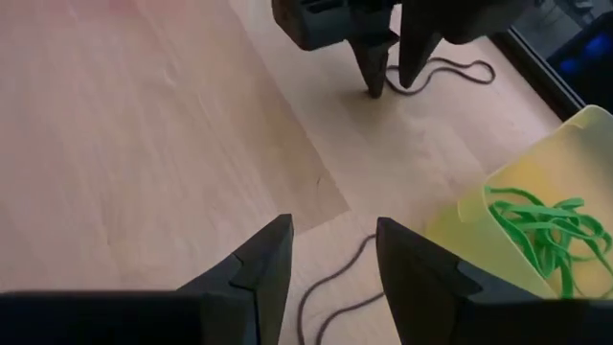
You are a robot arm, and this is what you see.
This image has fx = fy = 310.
### Figure out the distance from the fingertips to the shallow yellow plastic basket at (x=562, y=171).
30.3 cm

